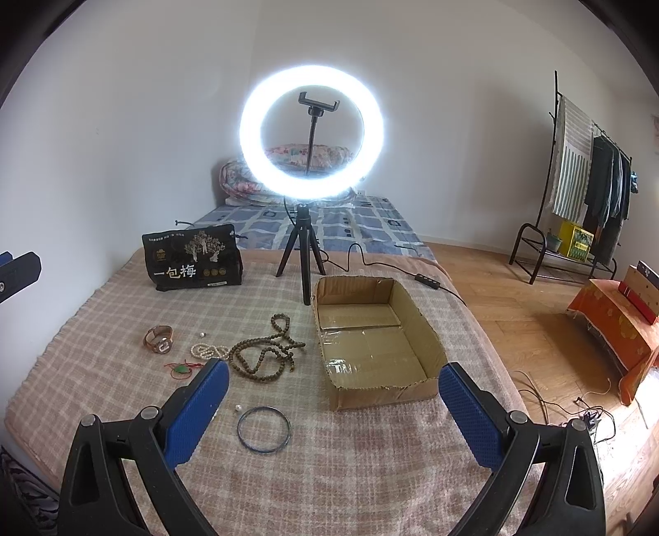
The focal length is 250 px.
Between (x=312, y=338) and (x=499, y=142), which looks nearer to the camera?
(x=312, y=338)

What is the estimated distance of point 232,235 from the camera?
509 mm

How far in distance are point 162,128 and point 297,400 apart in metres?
0.983

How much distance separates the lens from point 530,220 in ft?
5.498

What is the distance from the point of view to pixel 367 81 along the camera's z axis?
1.281 metres

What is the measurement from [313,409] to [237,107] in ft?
5.513

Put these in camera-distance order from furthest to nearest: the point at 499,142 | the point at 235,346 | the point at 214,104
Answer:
the point at 499,142 → the point at 214,104 → the point at 235,346

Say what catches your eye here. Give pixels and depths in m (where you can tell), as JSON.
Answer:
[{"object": "bead necklace", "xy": [264, 357]}, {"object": "empty cardboard box", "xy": [372, 342], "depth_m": 0.426}, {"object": "bangle", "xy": [264, 429]}, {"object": "clothes rack", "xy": [576, 184]}]

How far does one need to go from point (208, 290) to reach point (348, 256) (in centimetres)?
39.9

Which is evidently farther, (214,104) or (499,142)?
(499,142)

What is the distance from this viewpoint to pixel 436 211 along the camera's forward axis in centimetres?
174.8

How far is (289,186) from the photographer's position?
0.447 m

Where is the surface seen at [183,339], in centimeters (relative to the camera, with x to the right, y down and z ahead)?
(-26.8, 9.5, 39.6)

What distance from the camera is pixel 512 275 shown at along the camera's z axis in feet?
4.966

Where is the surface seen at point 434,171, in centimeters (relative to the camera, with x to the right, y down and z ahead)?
(74.6, -83.3, 158.7)

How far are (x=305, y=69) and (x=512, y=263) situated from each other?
2.083m

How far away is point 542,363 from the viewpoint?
782 mm

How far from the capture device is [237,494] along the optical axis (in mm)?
197
